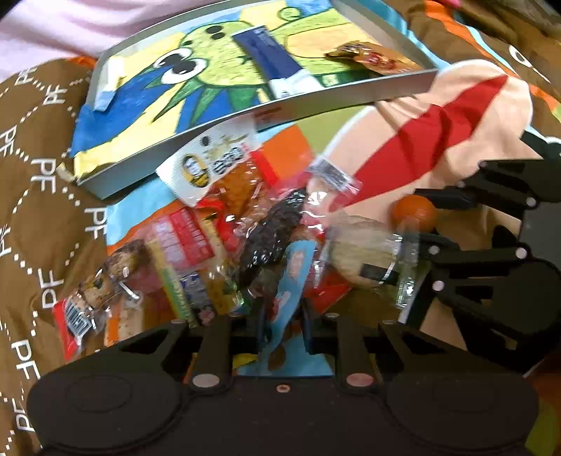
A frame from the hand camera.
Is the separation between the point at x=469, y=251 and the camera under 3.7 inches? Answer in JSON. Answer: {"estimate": false}
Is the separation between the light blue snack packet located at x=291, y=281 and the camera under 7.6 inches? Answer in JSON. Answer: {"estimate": true}
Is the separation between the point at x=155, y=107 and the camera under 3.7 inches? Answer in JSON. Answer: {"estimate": false}
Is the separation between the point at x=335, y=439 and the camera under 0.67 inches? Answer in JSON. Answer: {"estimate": false}
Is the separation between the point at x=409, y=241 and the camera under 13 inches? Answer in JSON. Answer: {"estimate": true}
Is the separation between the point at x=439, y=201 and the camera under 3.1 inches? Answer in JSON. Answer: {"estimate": false}
